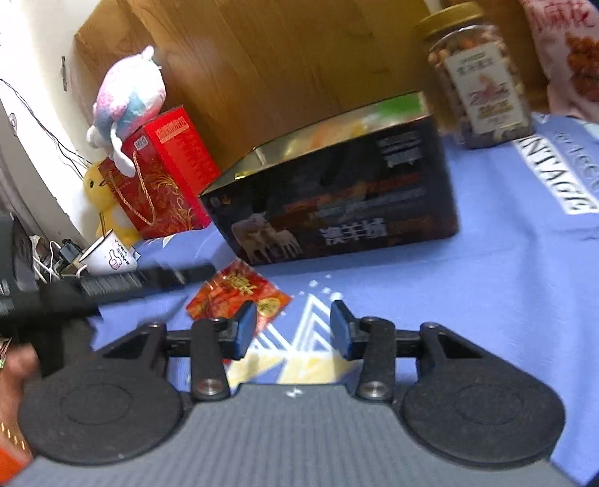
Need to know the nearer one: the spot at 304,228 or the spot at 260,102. spot at 304,228
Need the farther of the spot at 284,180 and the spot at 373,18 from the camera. spot at 373,18
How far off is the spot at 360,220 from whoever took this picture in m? 0.188
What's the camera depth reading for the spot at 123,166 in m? 0.365
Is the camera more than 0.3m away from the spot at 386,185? nope
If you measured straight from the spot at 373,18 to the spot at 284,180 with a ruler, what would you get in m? 0.278
